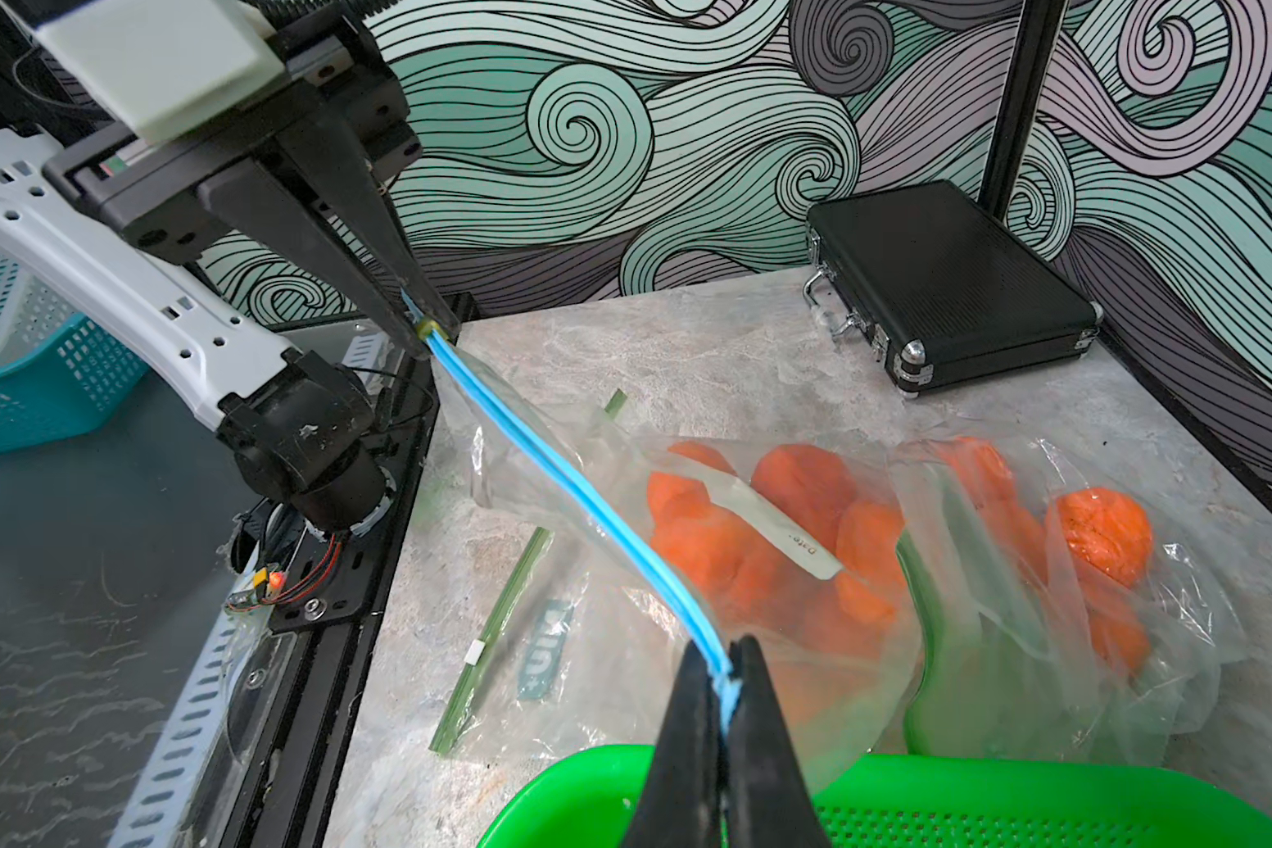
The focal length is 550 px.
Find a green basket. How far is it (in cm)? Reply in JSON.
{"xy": [920, 801], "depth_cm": 26.6}
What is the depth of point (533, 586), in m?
0.439
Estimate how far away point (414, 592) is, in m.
0.440
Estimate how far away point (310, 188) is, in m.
0.199
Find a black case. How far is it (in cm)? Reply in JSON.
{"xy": [957, 303], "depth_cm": 56.3}
